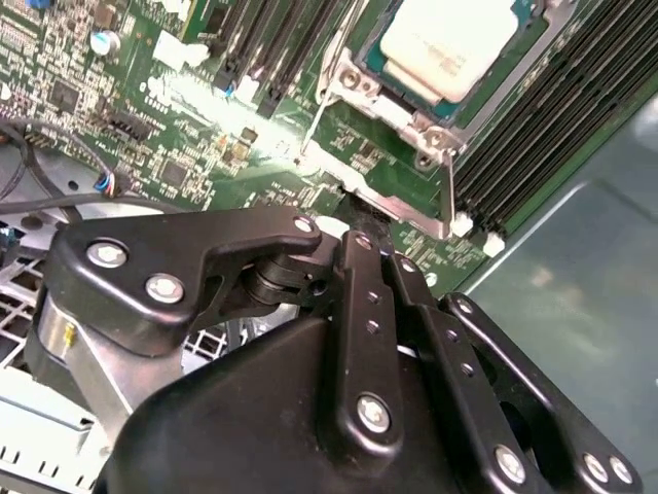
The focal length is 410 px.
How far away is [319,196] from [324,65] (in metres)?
0.062

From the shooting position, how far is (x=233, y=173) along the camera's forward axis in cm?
20.4

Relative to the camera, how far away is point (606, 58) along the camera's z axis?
0.166 meters

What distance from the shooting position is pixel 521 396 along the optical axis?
0.329 ft

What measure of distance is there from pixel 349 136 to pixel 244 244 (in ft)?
0.371

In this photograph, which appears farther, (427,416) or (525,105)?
(525,105)

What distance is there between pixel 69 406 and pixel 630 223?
9.71 inches

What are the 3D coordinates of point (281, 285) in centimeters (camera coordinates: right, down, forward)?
(-1.2, 1.1, 11.0)

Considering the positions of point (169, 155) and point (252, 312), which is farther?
point (169, 155)

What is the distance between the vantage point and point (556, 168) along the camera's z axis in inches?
7.45

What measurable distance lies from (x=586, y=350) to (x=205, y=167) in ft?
0.690

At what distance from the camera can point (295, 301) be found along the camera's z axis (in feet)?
0.372

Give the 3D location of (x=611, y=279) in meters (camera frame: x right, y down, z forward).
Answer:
(0.109, 0.013, 0.156)

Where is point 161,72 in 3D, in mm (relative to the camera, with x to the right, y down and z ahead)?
(-74, -77, 181)

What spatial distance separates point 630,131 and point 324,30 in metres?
0.141

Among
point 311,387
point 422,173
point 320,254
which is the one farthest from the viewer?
point 422,173

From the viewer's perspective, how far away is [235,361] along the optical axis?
0.224 feet

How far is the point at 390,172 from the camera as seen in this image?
19.9cm

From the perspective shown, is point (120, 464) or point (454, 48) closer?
point (120, 464)

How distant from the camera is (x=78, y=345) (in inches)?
2.71

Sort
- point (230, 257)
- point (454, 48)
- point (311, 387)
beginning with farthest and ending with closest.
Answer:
point (454, 48)
point (230, 257)
point (311, 387)

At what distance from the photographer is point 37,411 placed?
7.13 inches

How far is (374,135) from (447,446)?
0.147 m
